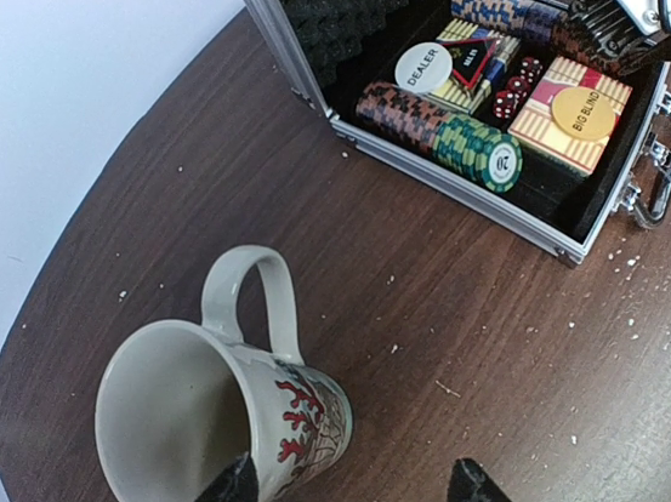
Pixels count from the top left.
Query: If the arms must not cross, with one working from the image's left and the other from its right, which object goes to the right arm, the metal handle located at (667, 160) or the white patterned mug?
Result: The metal handle.
Query: Would a block dropped immediately to the image-left of the white patterned mug crowd the space between the white patterned mug and the metal handle?
Result: No.
